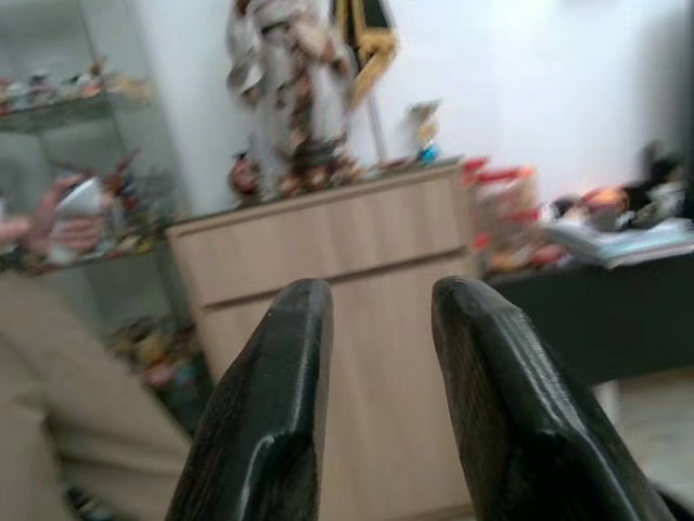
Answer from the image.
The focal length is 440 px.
distance from camera to the spot at (409, 219) in cm? Digits only. -> 88.2
Tell me the distance from the viewpoint to the spot at (280, 202). (Unit: cm) Digits only. -> 86.5
Between the spot at (612, 221) and the spot at (266, 80), how far is it in cm? Digits only. -> 93.7
Tell me the distance from the viewpoint to the spot at (410, 296). (Unit: cm) Digits only. -> 91.9
Find the distance between the spot at (273, 42) and the camera. (Unit: cm) Digits only. -> 108.3
How far is the spot at (409, 219) away from the spot at (280, 202) in cm? Digits only. -> 25.8
What's the distance to the spot at (663, 248) from the camera position in cm? Digits only. -> 103.0
